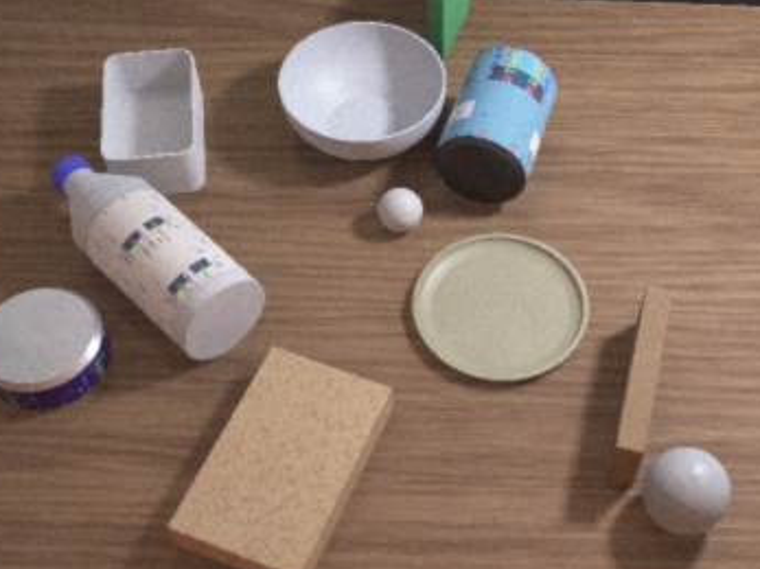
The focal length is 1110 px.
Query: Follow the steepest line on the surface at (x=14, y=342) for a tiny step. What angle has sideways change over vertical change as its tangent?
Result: 90°
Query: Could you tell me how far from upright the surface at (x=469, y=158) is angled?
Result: 0°
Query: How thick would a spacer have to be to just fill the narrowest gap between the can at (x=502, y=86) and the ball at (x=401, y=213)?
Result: 1.0 inches
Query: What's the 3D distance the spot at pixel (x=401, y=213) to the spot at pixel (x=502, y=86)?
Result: 5.0 inches
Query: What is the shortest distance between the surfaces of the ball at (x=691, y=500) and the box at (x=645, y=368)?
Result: 0.2 inches
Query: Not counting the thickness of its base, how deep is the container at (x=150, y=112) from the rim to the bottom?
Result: 1.7 inches
